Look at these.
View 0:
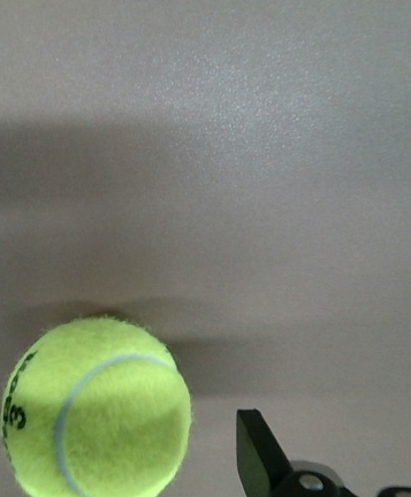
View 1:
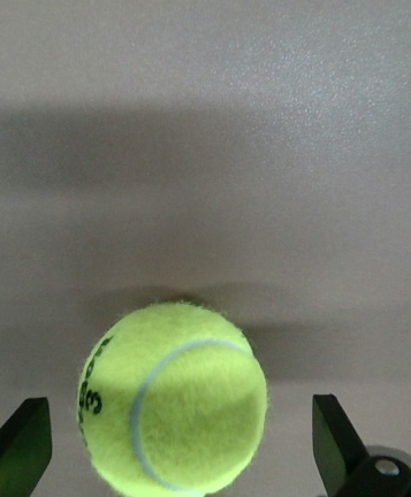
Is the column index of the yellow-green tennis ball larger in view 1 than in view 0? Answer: yes
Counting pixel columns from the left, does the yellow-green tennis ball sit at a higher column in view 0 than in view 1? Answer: no
